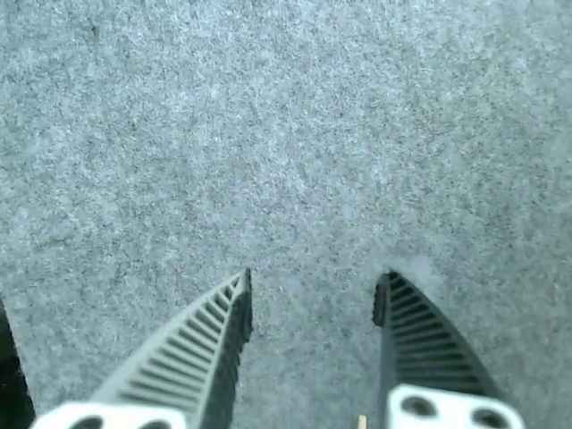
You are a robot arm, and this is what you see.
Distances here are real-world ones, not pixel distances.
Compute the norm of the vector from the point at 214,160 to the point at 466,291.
About 15.1 cm.

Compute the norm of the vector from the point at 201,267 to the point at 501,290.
About 16.1 cm.

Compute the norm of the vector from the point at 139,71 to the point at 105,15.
About 3.2 cm.

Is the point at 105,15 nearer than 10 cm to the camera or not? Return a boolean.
False

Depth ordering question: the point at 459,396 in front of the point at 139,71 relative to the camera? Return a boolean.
True

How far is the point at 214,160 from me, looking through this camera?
About 20.6 cm.

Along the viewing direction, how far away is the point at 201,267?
About 20.5 cm.

